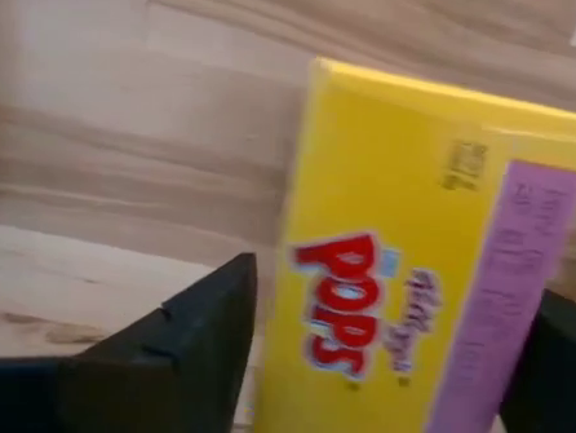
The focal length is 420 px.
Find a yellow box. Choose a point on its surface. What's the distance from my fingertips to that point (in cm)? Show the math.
Where the fingertips would meet: at (364, 272), depth ≈ 10.9 cm
Yellow box: at (441, 167), depth ≈ 6.1 cm
Forward = object depth − fingertip depth = 6.1 − 10.9 = -4.8 cm
Right of the fingertips ≈ 0.7 cm
Down from the fingertips ≈ -2.3 cm
Straight-line distance = √(forward² + right² + down²) = √((-4.8)² + 0.7² + (-2.3)²) = 5.4 cm
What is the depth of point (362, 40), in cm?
17.0
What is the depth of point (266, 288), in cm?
20.2
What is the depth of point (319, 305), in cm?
6.9
